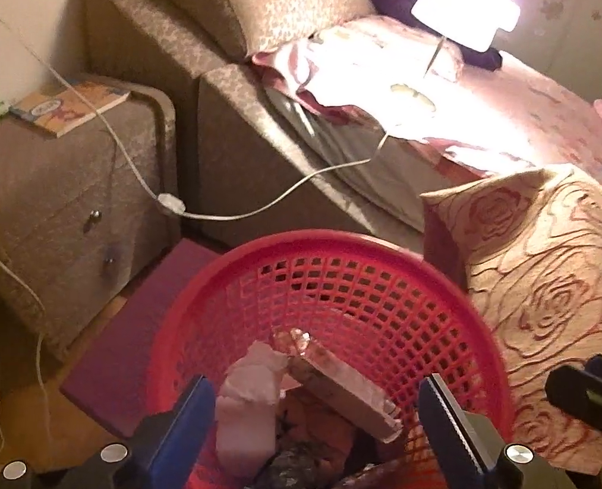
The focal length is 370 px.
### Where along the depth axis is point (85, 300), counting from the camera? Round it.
I'd estimate 0.67 m.

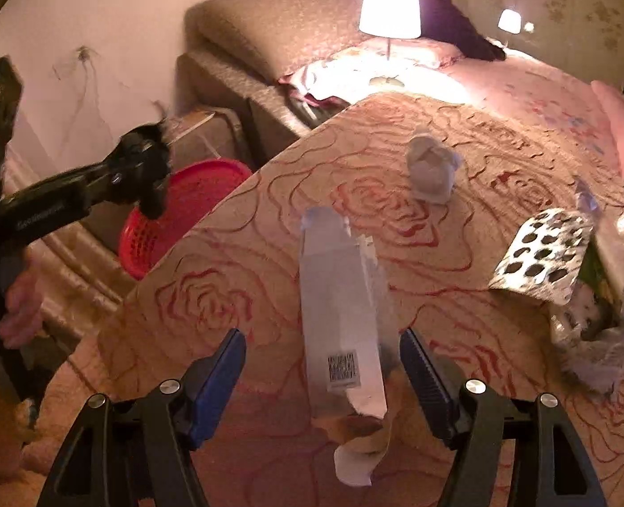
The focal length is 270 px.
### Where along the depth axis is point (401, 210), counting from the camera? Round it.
I'd estimate 0.18 m.

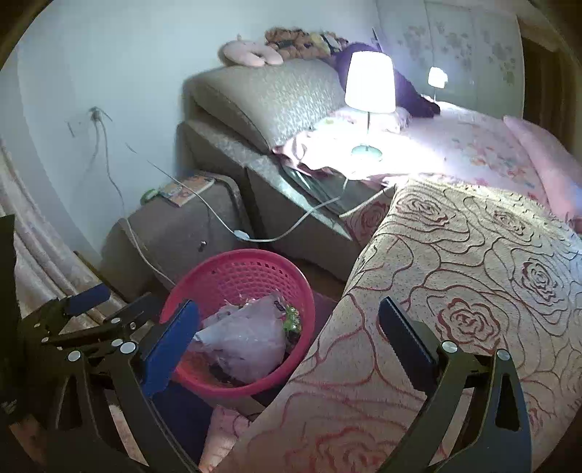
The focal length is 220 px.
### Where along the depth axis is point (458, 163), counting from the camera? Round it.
I'd estimate 0.59 m.

